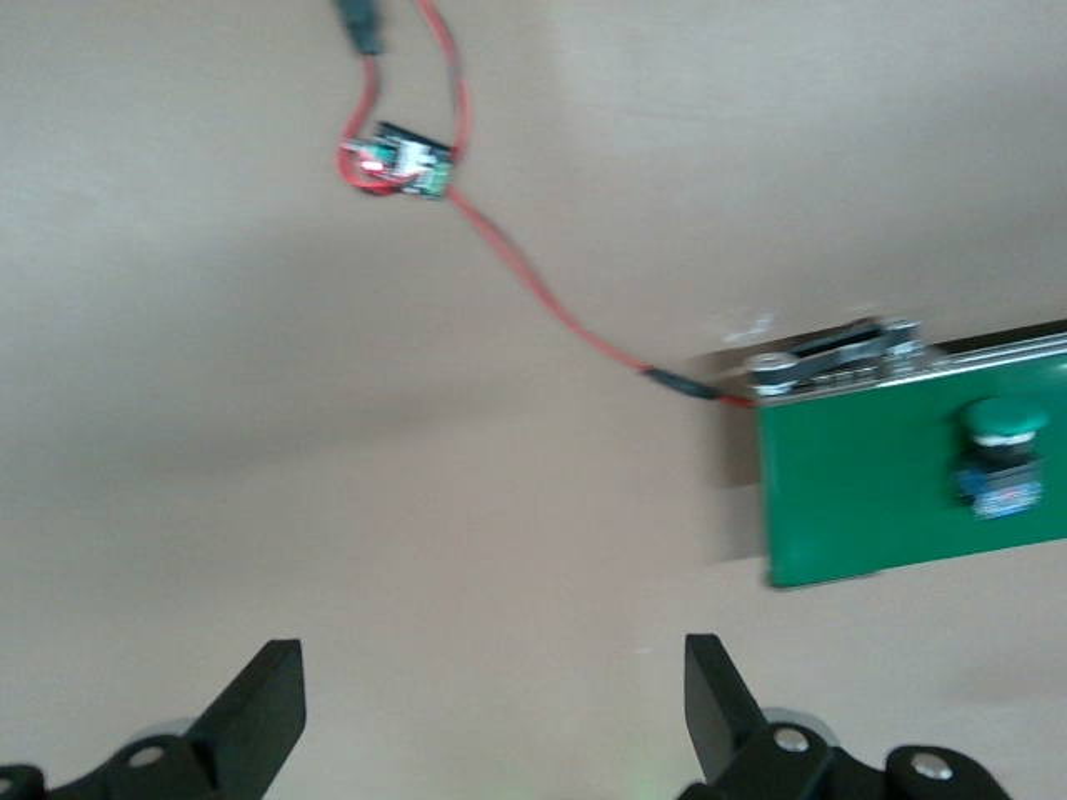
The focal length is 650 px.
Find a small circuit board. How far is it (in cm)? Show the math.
Location: (402, 157)
Opposite edges: (352, 140), (447, 178)
Apparent span = √((447 − 352)² + (178 − 140)²) = 102 px
Physical span ≈ 6.4 cm
Depth = focal length × physical span / apparent span = 650 × 6.4 / 102 = 40.8 cm
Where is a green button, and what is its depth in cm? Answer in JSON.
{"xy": [997, 415], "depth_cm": 42.6}
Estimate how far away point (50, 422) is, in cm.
47.6
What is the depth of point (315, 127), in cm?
40.9
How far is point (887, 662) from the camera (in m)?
0.602
